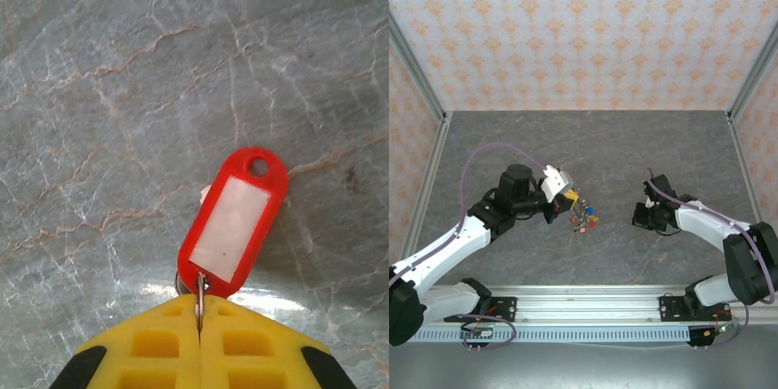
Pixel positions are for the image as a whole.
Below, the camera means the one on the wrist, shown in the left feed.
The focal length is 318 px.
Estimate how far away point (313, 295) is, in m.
0.103
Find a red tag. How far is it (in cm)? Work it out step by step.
Position in the image: (233, 221)
Edge pixels: (207, 276), (267, 150)
Span in the image = sqrt((267 - 207)^2 + (276 - 150)^2) = 140 px
Real span: about 4.2 cm
Depth = focal length * real span / span in the image = 318 * 4.2 / 140 = 9.5 cm
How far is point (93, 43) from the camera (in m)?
0.115
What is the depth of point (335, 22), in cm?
8.7
